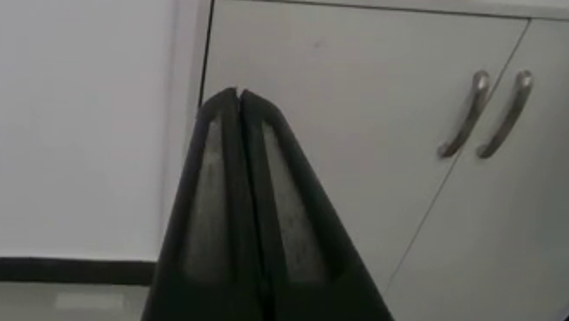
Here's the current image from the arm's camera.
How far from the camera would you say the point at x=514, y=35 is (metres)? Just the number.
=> 0.398
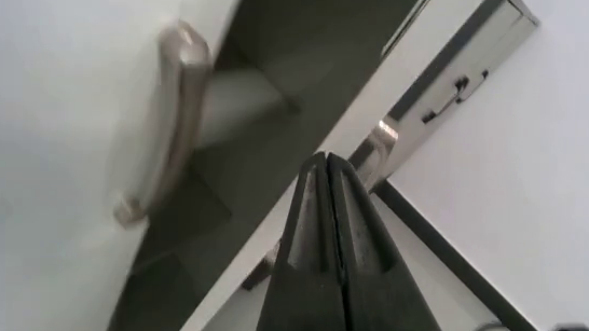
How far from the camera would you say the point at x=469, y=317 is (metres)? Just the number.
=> 1.154
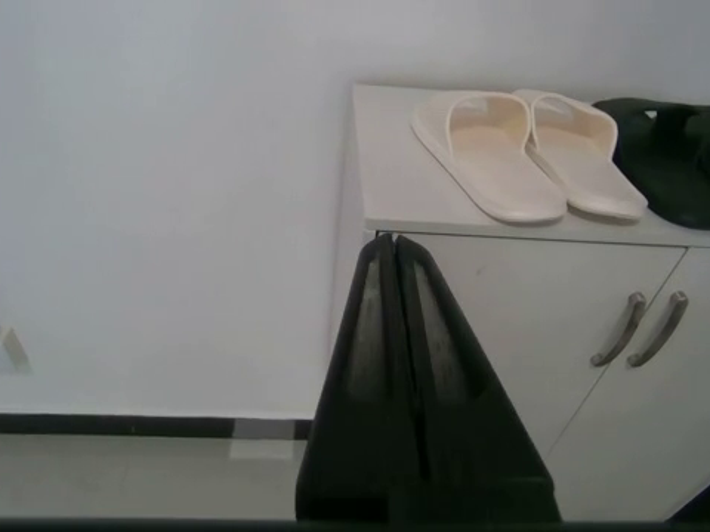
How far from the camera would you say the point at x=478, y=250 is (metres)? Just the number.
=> 0.304
